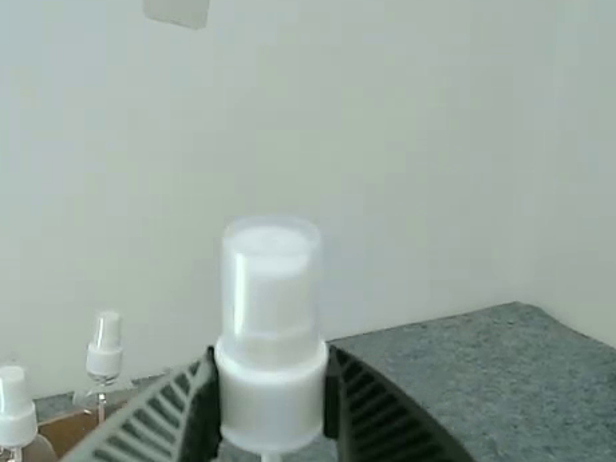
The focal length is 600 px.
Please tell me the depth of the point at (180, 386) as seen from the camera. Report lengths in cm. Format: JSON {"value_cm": 11}
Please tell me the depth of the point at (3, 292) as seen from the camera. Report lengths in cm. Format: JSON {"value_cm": 52}
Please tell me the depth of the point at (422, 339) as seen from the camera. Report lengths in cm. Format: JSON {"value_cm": 76}
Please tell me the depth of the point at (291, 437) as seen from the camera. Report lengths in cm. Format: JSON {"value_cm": 12}
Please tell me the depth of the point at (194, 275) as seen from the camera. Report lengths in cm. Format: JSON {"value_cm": 61}
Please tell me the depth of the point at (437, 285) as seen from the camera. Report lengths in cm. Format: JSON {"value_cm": 82}
